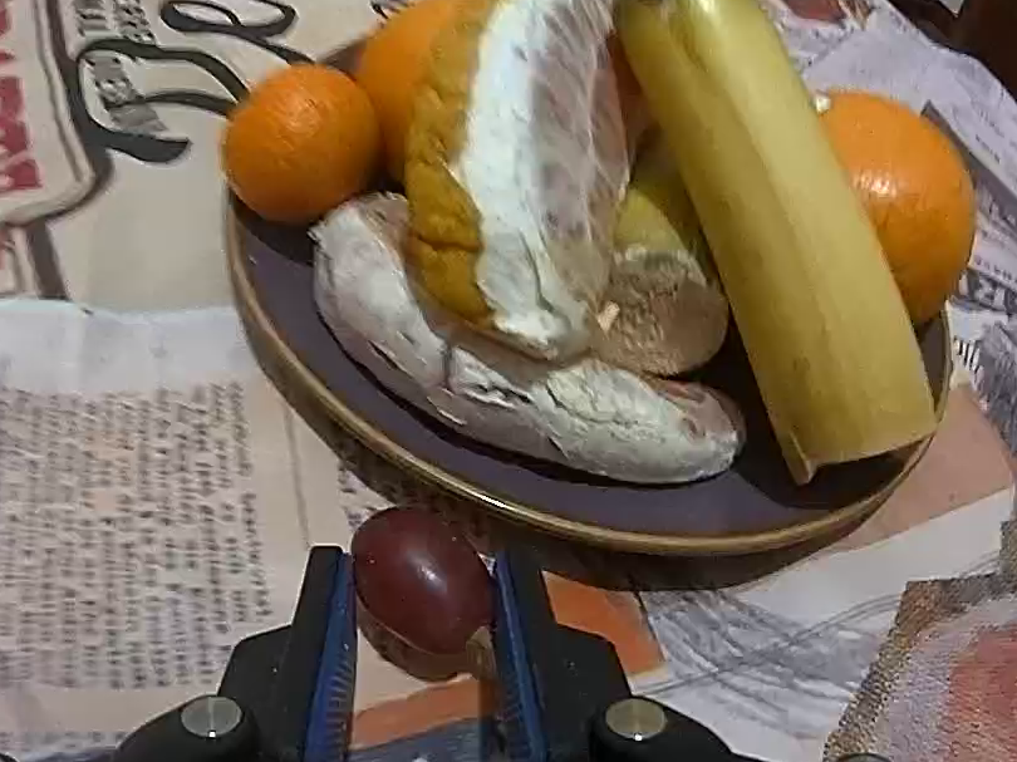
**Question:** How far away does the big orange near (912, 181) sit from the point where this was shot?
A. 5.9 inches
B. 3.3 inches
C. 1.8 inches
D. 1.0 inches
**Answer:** A

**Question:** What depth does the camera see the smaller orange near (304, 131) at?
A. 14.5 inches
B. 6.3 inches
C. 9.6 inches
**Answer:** B

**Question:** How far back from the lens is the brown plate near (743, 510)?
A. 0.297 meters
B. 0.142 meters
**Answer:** B

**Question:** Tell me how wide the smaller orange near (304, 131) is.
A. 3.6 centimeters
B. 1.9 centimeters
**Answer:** A

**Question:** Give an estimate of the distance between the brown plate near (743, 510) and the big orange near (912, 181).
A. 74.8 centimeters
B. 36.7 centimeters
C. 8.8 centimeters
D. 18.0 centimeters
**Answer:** C

